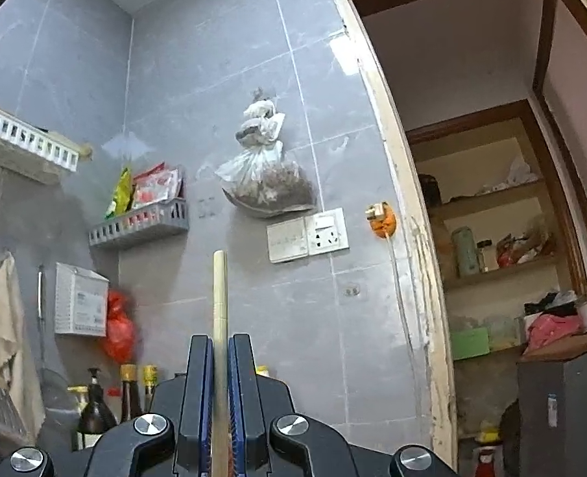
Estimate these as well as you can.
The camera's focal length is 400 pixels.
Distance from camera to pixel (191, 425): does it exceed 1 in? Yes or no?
Yes

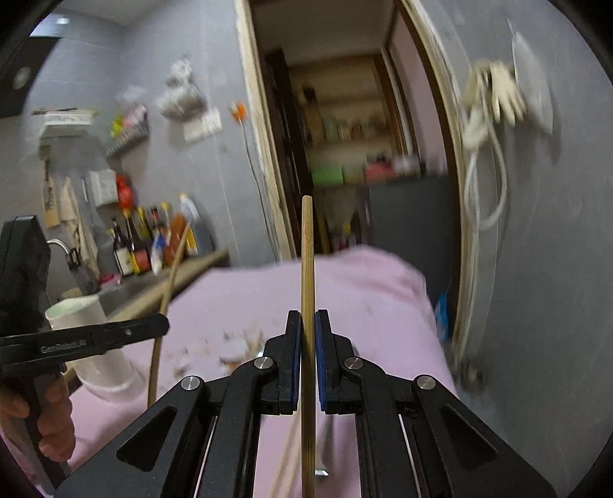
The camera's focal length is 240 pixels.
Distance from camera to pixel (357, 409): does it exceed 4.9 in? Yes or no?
No

